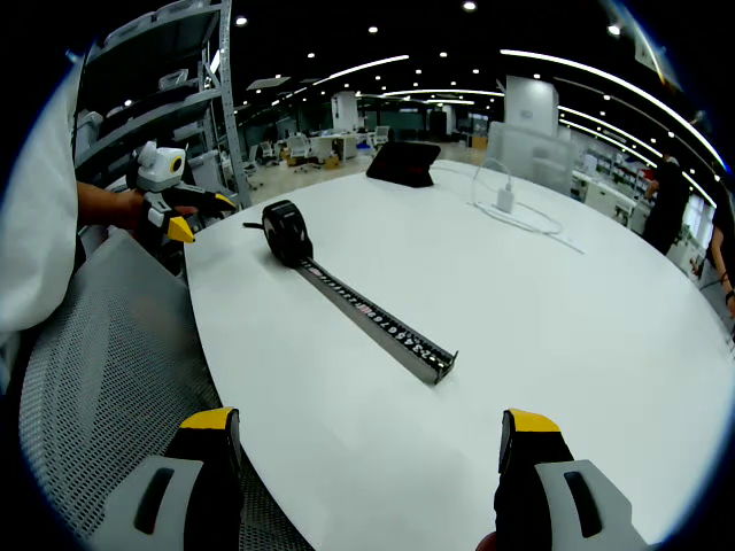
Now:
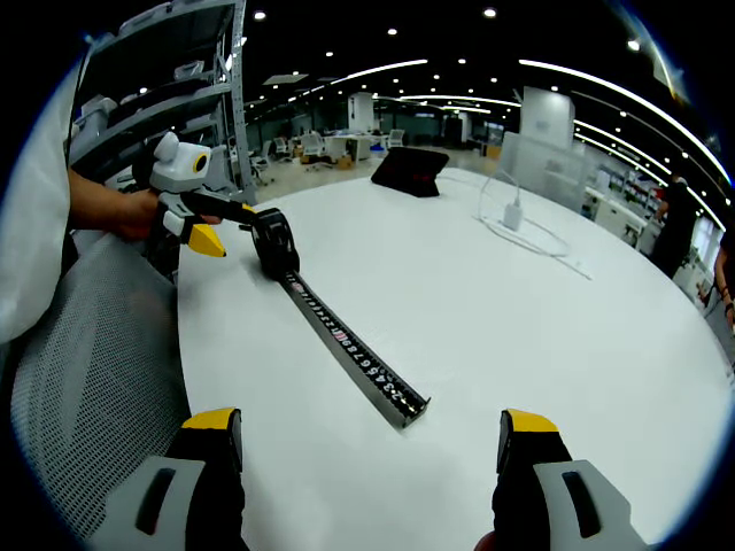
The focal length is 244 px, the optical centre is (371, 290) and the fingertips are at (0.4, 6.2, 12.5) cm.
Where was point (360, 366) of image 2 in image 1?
[387, 334]
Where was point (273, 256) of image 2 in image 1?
[287, 243]
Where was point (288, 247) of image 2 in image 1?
[302, 236]
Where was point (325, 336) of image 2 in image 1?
[349, 312]
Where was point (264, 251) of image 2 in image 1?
[277, 242]
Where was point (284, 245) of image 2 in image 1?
[298, 233]
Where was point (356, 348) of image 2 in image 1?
[382, 318]
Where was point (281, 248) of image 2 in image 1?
[296, 237]
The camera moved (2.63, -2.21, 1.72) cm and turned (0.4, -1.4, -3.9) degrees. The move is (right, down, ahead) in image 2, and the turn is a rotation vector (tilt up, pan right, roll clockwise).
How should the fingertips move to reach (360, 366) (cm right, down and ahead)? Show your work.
In image 1: (387, 334)
Lens distortion: small
With the camera's turn undone = (387, 334) rotated by (-0.4, 1.4, 3.9) degrees = (390, 337)
Disparity in x = 390 - 360 = 30 px
Pixels from centre = 390 - 371 = 19 px
Depth = (focal length * move right - pixels from centre * move ahead) / disparity = (244 * 2.63 - 19 * 1.72) / 30 = (641.72 - 32.68) / 30 = 609.04 / 30 = 20.3 cm
Right of the camera ≈ -0.9 cm
Down from the camera ≈ 6.5 cm
Offset = (right, down, depth) - fingertips = (-0.9, 6.5, 20.3) - (0.4, 6.2, 12.5) = (-1.3, 0.3, 7.8) cm
If I closed now, would that point be between the fingertips? no
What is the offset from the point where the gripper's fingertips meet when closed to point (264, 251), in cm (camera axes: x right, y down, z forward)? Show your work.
In image 1: (277, 242)
Lens distortion: too large to triangulate
Depth by eye ≈ 30.1 cm
Right of the camera ≈ -14.2 cm
Down from the camera ≈ -5.2 cm
Offset = (right, down, depth) - fingertips = (-14.2, -5.2, 30.1) - (0.4, 6.2, 12.5) = (-14.6, -11.4, 17.6) cm
If I closed now, would that point be between the fingertips? no
